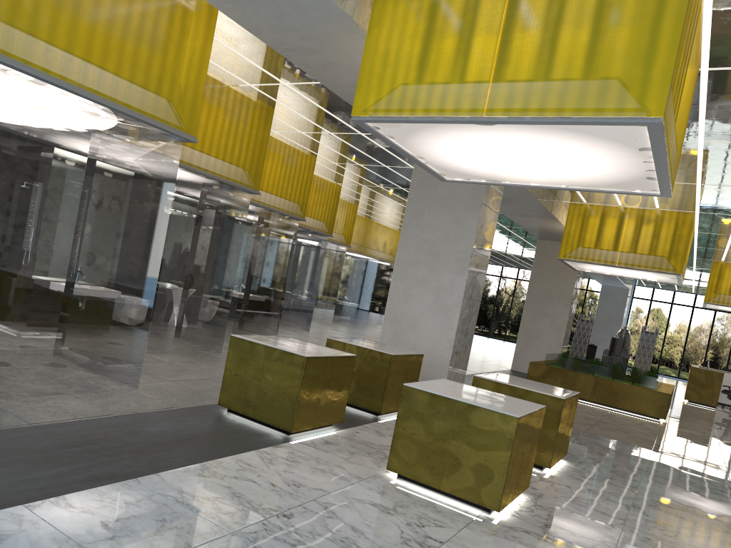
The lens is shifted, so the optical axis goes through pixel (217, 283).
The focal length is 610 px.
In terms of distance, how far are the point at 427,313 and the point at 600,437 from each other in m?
4.40

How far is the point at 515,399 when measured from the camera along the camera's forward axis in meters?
7.73

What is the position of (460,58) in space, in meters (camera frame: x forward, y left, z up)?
(6.55, -2.62, 2.41)

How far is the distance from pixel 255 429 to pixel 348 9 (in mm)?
5484

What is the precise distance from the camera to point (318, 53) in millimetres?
8730

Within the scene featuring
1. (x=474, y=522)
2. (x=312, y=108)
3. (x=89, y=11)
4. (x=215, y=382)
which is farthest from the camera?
(x=312, y=108)

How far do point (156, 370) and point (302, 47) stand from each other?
5.94 m

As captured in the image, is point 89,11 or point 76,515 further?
point 89,11

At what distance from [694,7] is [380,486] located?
5.81m

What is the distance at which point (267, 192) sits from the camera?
17.3m

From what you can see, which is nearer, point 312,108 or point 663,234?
point 312,108

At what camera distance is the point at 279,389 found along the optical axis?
8.28 metres

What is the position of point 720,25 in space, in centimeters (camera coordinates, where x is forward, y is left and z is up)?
(697, -577, 295)

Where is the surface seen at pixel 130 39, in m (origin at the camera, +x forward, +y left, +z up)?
(7.94, 1.12, 3.18)

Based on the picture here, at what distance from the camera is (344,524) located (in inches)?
222

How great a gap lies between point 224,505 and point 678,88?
6.09 m

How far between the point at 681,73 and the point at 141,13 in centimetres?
611

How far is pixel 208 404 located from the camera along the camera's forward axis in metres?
9.19

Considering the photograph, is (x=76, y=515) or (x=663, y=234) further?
(x=663, y=234)

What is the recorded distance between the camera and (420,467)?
704cm

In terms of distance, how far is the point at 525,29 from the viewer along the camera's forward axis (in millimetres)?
6168

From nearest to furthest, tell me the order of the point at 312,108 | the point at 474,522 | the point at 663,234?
the point at 474,522 → the point at 312,108 → the point at 663,234

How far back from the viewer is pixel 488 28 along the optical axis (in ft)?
21.0
